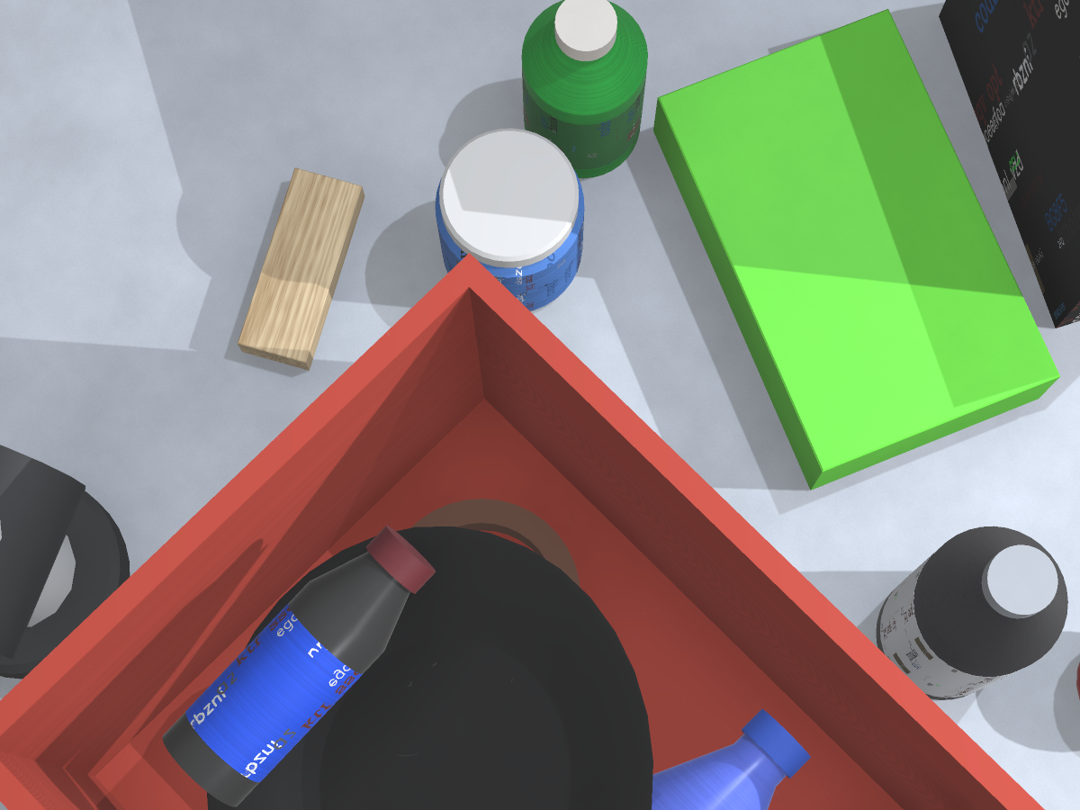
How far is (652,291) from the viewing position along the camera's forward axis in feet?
3.86

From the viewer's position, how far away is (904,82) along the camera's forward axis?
1.15m

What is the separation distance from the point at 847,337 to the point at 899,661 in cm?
16.4

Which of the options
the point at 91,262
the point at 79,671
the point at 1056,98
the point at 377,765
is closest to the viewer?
the point at 79,671

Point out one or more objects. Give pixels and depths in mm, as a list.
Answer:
- box [851, 248]: 1126 mm
- jar [513, 213]: 1086 mm

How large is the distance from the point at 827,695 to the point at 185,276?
41.1 cm

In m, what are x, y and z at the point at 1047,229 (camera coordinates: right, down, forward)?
(0.261, -0.090, 1.134)

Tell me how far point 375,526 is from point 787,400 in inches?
8.76

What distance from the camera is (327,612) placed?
37.34 inches

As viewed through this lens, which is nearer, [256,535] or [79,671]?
[79,671]

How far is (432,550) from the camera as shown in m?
0.98

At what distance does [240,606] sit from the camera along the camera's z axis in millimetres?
1082

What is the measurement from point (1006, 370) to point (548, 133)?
26.3 centimetres

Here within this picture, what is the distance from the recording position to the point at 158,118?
3.935 ft

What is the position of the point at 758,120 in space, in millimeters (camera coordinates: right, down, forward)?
(113, -148, 1142)

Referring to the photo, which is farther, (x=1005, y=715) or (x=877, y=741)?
(x=1005, y=715)

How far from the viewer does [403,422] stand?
105.3 centimetres

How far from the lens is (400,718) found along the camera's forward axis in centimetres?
99.1
